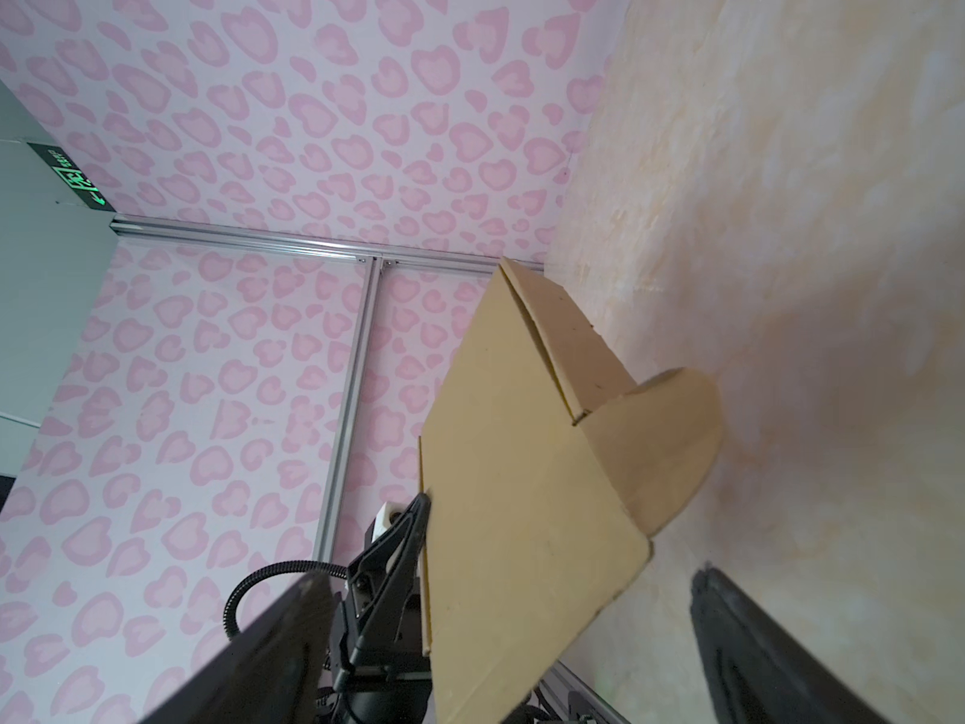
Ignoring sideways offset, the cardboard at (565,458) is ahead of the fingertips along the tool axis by 5.2 cm.
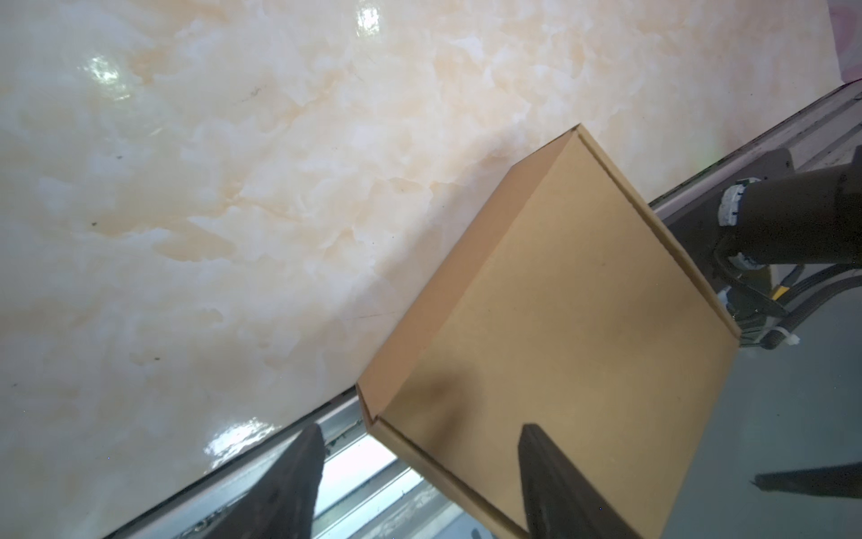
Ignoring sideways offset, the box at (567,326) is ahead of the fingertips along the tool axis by 4.6 cm.
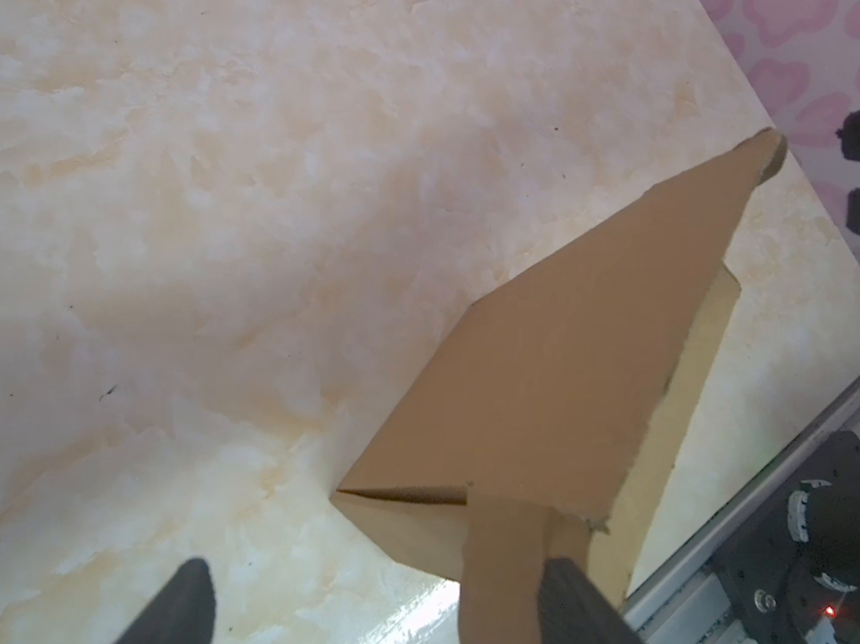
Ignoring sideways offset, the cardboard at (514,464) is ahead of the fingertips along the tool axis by 4.7 cm.
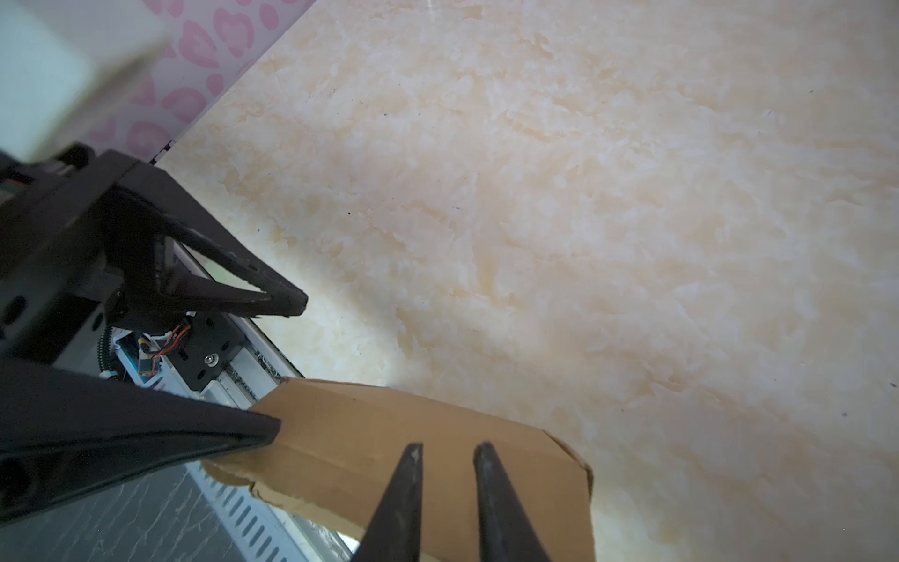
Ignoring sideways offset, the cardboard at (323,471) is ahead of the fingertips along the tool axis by 1.3 cm.
